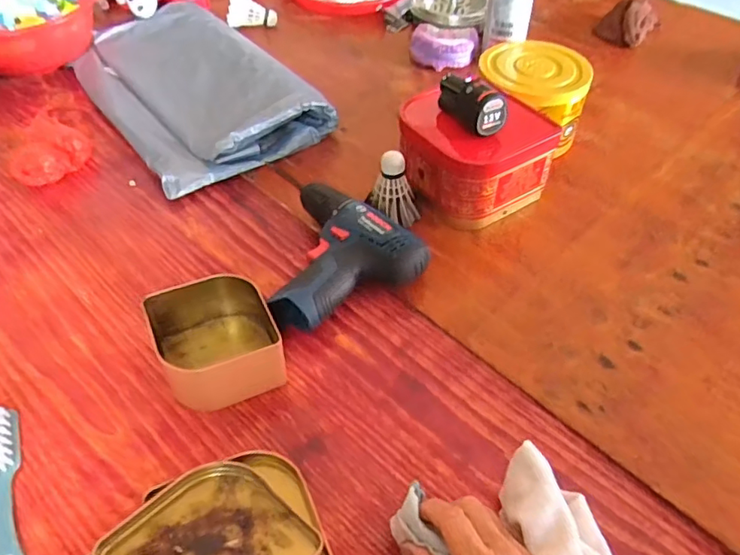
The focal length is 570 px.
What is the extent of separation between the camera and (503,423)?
487 millimetres

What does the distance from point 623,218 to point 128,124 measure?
616mm

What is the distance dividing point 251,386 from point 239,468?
10.7 centimetres

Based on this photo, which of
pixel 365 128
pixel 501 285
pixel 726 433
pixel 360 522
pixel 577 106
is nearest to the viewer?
pixel 360 522

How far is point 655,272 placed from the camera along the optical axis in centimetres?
59.5

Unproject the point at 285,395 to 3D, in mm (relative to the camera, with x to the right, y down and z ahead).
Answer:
(-74, 103, 500)

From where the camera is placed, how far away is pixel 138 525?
0.35 m

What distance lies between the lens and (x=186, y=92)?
0.79 meters

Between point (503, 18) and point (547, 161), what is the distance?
0.32 meters

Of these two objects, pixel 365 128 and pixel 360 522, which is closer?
pixel 360 522

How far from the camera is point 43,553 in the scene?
41.4cm

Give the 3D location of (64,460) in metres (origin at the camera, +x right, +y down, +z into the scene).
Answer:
(-0.245, 0.147, 0.462)

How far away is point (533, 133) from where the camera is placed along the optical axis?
60.1 cm

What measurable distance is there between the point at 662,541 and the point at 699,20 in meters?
0.88

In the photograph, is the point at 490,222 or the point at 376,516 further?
the point at 490,222

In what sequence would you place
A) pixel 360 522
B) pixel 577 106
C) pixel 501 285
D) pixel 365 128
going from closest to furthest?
pixel 360 522, pixel 501 285, pixel 577 106, pixel 365 128

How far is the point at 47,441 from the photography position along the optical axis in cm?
47.2

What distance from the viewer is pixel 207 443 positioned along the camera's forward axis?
471 millimetres

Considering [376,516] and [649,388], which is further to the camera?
[649,388]

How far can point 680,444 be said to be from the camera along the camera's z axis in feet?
1.56

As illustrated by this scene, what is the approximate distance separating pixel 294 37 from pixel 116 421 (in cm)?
72.3

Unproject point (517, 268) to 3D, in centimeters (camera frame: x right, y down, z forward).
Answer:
(15.6, -1.0, 59.8)

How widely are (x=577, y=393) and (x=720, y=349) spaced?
16.0 centimetres
